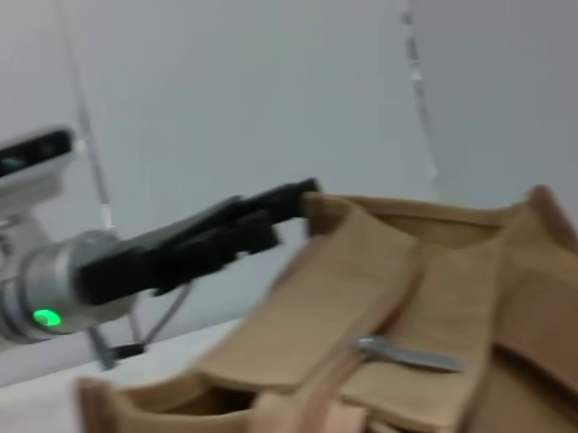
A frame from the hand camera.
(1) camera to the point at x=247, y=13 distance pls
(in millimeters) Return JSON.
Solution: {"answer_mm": 901}
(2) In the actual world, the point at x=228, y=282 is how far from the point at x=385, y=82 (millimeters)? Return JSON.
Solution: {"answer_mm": 307}
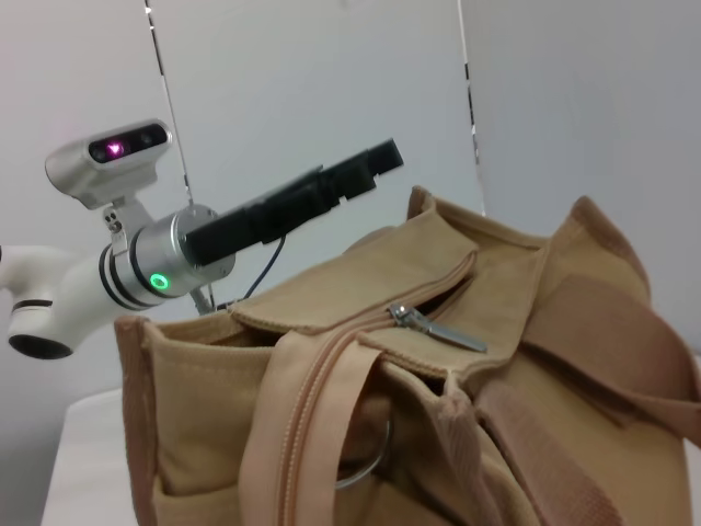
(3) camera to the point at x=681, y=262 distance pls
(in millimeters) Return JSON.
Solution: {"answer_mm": 675}
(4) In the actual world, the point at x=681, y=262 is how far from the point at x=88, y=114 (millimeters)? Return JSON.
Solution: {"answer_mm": 670}
